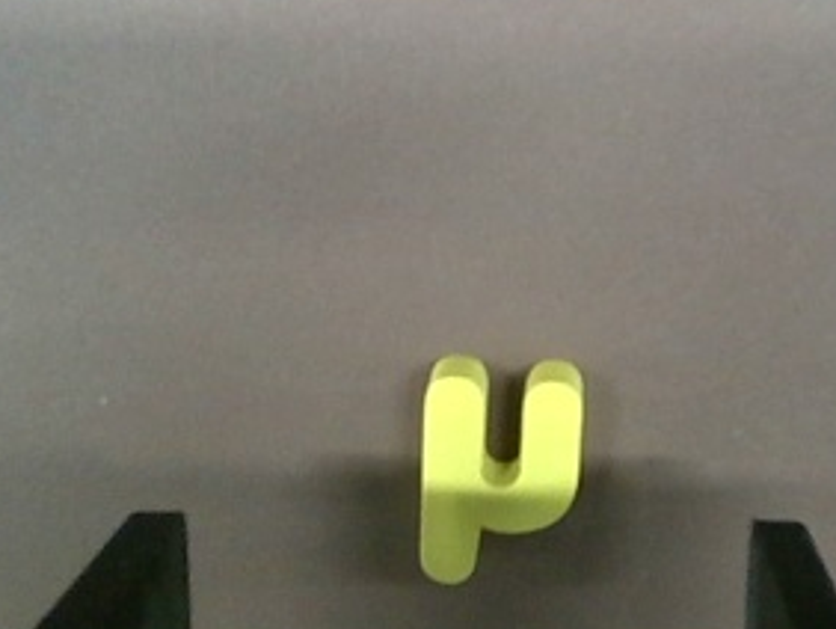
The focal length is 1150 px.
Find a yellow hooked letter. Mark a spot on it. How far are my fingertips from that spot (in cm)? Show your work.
Where the fingertips would meet: at (467, 592), depth ~ 16.4 cm
Yellow hooked letter: at (490, 470), depth ~ 17.2 cm
Forward = object depth - fingertip depth = 17.2 - 16.4 = 0.8 cm
Right of the fingertips ~ 0.3 cm
Down from the fingertips ~ -1.6 cm
Total distance = sqrt(forward**2 + right**2 + down**2) = sqrt(0.8**2 + 0.3**2 + (-1.6)**2) = 1.8 cm
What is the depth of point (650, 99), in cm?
16.4
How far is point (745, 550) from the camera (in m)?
0.179
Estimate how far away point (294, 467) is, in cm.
17.7
